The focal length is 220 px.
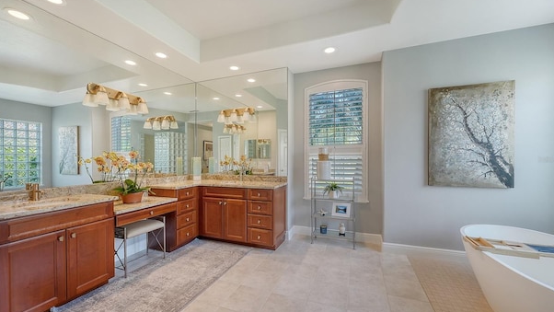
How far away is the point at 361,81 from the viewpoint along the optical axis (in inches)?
134

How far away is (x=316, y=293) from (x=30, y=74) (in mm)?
3557

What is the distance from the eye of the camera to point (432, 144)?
9.24 feet

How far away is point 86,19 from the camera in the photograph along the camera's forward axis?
214cm

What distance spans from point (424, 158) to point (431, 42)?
1.48 meters

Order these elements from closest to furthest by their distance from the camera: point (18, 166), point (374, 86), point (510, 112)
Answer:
point (18, 166)
point (510, 112)
point (374, 86)

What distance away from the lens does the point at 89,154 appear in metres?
2.52

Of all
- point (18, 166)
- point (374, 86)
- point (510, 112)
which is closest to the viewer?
point (18, 166)

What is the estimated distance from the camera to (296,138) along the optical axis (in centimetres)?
378

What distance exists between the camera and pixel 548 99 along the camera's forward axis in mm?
2520

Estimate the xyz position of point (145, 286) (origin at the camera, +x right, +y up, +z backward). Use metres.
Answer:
(-1.35, -1.34, -2.19)

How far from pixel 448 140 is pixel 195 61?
3515mm

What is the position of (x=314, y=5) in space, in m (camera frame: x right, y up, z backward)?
(0.41, 1.68, -2.49)

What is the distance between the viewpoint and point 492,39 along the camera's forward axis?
2666 mm

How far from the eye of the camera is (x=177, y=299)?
1.99m

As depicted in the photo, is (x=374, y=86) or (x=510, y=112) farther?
(x=374, y=86)

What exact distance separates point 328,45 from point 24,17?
10.1ft

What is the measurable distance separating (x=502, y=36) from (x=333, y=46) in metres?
1.93

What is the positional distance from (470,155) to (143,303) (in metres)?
3.88

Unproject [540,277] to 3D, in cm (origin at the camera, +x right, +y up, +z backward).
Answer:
(234, -108, -197)

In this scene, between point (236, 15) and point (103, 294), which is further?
point (236, 15)

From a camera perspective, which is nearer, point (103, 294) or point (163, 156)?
point (103, 294)

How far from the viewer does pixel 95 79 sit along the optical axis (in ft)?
8.47
